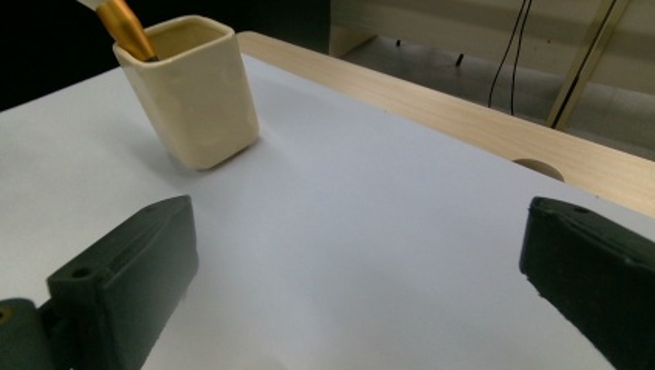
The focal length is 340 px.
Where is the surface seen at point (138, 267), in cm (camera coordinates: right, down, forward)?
(-3.6, 1.6, 6.4)

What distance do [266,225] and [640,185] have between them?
312 mm

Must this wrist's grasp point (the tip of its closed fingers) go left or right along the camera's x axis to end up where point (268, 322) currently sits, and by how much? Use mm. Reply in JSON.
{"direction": "left", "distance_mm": 45}

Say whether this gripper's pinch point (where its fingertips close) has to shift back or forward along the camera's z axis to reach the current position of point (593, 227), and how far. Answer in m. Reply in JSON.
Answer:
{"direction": "back", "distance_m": 0.050}

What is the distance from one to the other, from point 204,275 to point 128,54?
0.564 ft

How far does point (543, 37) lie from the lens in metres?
1.135

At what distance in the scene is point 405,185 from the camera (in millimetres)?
279

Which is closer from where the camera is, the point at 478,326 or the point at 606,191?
the point at 478,326

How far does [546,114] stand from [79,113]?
150.7 cm

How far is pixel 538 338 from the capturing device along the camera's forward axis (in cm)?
18.7

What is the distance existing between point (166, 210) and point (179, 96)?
20.3cm

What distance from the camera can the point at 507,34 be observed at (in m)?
1.190

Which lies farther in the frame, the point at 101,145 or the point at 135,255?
the point at 101,145

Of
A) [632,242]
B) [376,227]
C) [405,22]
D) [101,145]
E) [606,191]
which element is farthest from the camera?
[405,22]

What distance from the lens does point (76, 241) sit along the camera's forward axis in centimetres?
26.4

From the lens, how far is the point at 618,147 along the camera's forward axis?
122.1 centimetres

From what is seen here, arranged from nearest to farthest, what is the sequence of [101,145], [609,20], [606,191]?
[606,191] < [101,145] < [609,20]

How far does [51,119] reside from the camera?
0.402 m

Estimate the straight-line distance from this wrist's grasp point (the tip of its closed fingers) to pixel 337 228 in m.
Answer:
0.144

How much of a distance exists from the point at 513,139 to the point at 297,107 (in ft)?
0.752

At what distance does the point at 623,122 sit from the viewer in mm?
1213

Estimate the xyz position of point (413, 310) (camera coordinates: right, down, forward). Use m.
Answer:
(0.053, 0.077, 0.205)

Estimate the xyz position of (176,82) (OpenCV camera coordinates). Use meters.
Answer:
(-0.110, -0.075, 0.246)

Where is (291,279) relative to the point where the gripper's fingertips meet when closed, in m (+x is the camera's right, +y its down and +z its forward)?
(-0.033, 0.058, 0.113)

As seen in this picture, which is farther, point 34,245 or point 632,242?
point 34,245

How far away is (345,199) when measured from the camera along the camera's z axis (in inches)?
10.79

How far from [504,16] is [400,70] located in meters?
0.606
